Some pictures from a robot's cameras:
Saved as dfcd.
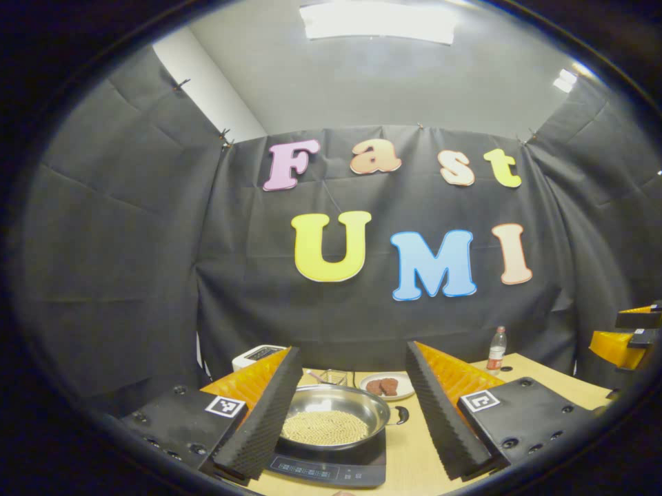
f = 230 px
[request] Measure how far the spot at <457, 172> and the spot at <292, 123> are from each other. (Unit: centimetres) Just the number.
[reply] 271.9
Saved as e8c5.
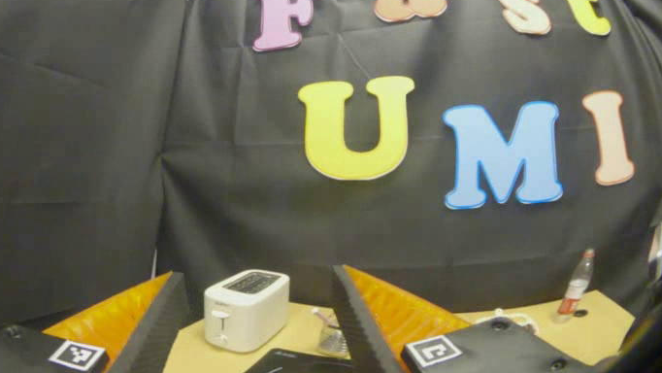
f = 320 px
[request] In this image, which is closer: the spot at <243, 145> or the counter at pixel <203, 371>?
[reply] counter at pixel <203, 371>
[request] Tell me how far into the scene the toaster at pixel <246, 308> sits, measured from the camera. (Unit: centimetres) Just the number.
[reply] 59.0
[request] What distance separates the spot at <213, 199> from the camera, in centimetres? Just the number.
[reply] 99.1
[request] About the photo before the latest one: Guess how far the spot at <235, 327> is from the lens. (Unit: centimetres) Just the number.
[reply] 94.3
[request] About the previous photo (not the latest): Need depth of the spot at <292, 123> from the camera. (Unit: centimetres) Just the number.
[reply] 272.7
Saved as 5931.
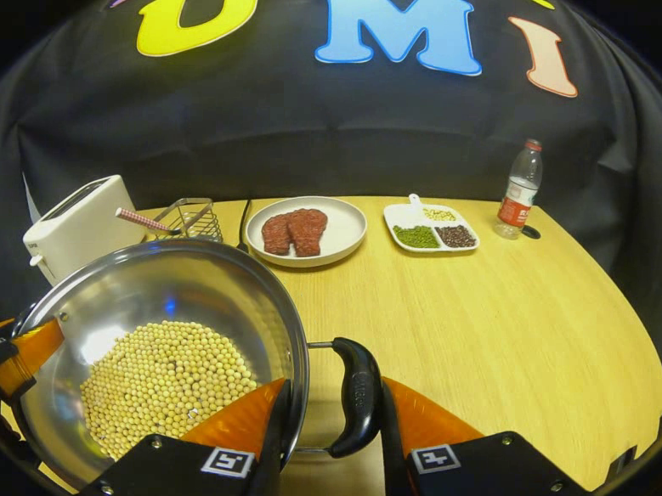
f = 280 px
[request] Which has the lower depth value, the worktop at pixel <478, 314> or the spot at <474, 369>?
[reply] spot at <474, 369>
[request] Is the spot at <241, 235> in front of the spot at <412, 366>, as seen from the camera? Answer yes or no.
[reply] No.
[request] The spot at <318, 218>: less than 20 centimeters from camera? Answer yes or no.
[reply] No.
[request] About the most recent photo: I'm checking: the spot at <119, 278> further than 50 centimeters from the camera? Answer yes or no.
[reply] No.
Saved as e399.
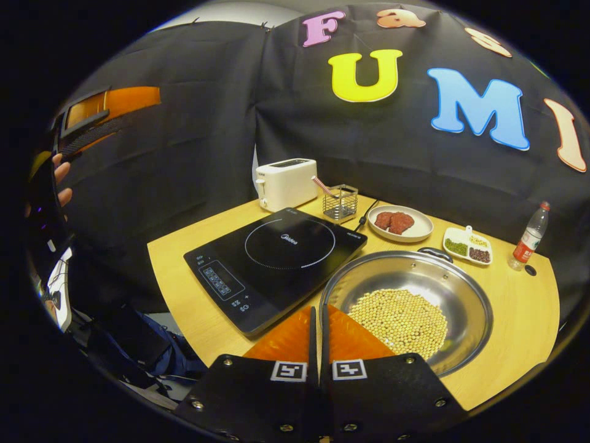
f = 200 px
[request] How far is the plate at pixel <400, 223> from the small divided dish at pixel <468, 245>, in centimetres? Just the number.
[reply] 22.0
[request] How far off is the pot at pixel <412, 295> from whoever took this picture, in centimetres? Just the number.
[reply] 27.0
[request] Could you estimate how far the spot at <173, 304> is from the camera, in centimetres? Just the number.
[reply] 29.9
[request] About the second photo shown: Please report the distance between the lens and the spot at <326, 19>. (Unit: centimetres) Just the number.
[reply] 96.7
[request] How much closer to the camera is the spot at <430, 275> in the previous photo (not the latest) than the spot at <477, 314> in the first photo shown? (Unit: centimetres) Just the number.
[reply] 36.9
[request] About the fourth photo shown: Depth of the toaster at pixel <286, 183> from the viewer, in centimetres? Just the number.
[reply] 58.5
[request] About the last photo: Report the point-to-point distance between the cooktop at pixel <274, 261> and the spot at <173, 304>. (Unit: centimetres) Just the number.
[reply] 23.1
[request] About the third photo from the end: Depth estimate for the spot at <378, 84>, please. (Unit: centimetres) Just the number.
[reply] 89.5
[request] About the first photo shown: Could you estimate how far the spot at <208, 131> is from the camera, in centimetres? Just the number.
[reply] 112.9
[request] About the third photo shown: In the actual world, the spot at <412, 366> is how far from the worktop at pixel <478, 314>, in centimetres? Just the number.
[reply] 12.5
